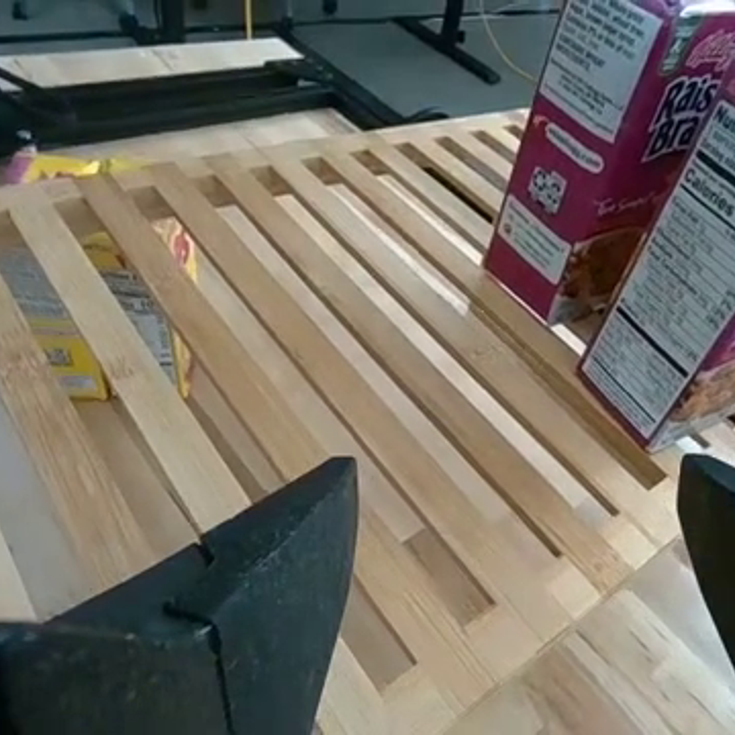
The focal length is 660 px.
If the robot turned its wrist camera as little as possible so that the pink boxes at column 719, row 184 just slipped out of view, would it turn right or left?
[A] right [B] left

[B]

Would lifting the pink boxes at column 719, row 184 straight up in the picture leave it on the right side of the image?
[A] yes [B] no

[A]

